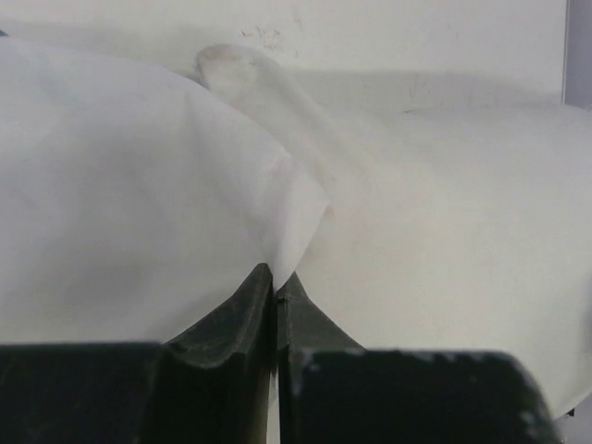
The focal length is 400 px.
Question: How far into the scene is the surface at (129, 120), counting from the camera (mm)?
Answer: approx. 220mm

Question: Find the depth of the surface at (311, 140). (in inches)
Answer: approx. 8.1in

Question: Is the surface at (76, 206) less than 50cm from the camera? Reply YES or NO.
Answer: YES

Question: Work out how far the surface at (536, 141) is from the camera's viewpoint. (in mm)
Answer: approx. 281mm

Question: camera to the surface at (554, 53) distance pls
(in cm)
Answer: approx. 56.7cm

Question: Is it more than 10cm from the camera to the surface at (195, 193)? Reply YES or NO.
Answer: YES

